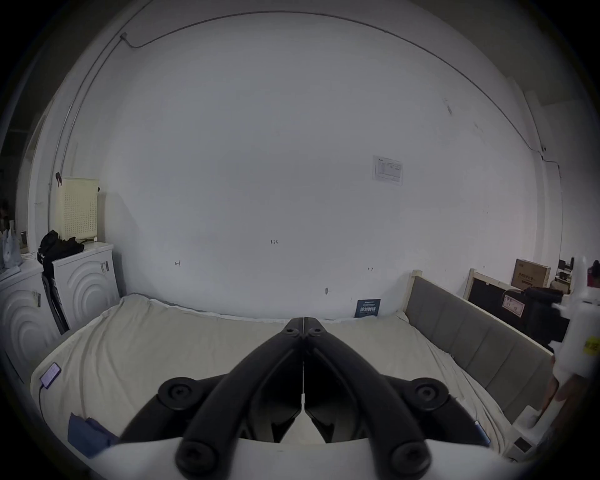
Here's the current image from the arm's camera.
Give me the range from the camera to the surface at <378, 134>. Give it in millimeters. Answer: The surface at <378, 134> sits about 945 millimeters away.
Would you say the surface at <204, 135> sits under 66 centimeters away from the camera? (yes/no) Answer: no
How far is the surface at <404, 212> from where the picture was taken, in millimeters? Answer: 1027 millimeters.
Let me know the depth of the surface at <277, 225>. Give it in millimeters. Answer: It's about 986 millimeters away.
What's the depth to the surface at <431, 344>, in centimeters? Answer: Approximately 66.7 centimeters.
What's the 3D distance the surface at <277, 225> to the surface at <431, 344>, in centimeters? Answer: Straight line: 108.4 centimeters.
